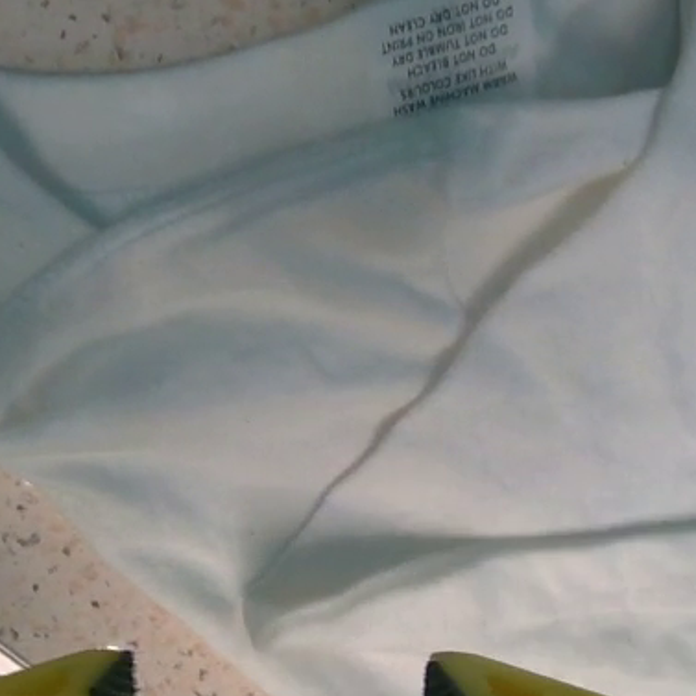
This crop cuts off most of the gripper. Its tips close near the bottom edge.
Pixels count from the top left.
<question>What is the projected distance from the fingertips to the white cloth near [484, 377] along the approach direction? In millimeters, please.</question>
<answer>82 millimeters ahead.</answer>
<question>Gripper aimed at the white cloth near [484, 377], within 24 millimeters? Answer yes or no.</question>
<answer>No.</answer>
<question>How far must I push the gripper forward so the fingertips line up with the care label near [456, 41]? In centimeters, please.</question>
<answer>8.7 centimeters.</answer>
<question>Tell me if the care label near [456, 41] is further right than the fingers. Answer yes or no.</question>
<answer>Yes.</answer>
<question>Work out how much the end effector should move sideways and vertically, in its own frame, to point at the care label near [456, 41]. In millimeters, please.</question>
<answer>Move the gripper 33 millimeters to the right and 76 millimeters up.</answer>
